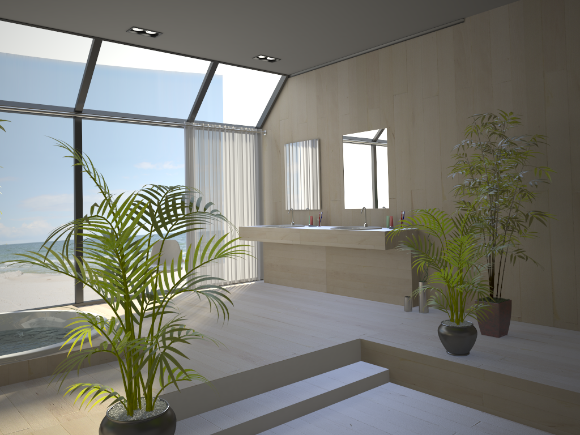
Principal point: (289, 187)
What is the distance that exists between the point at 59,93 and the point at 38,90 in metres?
0.58

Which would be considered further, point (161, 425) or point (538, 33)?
point (538, 33)

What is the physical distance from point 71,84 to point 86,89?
11.0 meters

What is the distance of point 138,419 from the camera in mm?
1919

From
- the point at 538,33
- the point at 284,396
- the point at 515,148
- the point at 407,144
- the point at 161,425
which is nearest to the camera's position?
the point at 161,425

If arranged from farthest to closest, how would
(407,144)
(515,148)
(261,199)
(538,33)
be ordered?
(261,199)
(407,144)
(538,33)
(515,148)

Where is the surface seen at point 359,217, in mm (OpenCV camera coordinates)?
(786, 337, 5678)

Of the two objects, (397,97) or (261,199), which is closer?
(397,97)

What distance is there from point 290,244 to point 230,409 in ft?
11.3

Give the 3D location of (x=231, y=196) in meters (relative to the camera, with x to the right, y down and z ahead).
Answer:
(-0.77, 0.12, 6.63)

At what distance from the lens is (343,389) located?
335cm

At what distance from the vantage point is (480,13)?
4.58m

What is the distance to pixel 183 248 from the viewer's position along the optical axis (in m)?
16.4

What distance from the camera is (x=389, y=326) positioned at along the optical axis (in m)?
4.23

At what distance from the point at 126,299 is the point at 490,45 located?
12.9ft

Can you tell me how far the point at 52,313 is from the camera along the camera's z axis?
4.42 m

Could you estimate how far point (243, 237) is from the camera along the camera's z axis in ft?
21.2

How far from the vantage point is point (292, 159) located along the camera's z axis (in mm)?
6529

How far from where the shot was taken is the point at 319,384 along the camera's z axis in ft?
11.1

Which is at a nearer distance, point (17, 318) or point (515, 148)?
point (515, 148)

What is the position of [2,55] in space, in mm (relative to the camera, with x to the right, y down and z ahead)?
(-8123, -3720, 14169)

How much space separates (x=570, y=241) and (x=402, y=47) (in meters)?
2.49

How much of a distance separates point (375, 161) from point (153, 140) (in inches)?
473
